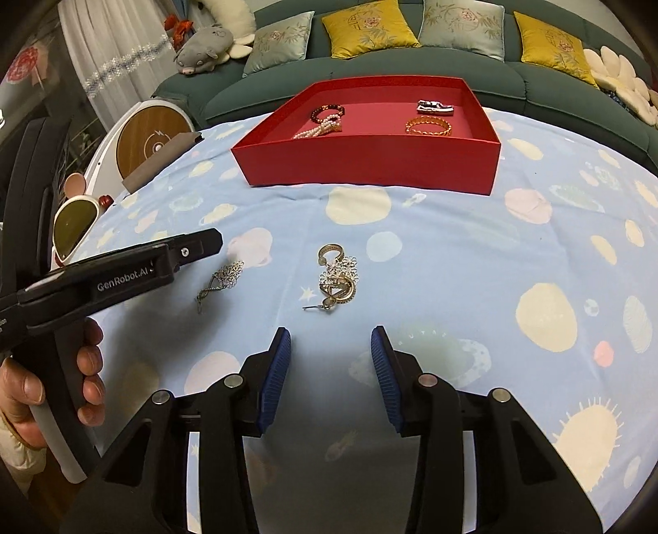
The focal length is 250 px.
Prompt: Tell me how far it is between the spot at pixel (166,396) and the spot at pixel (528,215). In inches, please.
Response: Estimated: 9.7 in.

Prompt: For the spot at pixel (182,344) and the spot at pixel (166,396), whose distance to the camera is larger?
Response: My answer is the spot at pixel (182,344).

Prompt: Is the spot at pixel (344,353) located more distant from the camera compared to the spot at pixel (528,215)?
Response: No

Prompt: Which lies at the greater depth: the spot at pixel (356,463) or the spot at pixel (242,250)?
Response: It would be the spot at pixel (242,250).

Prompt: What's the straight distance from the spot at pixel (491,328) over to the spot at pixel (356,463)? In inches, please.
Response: Somewhere around 3.9 in.

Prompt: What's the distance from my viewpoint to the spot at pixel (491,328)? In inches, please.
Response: About 4.5 in from the camera.

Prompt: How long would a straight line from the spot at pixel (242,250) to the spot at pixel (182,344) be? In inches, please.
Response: 3.5 in

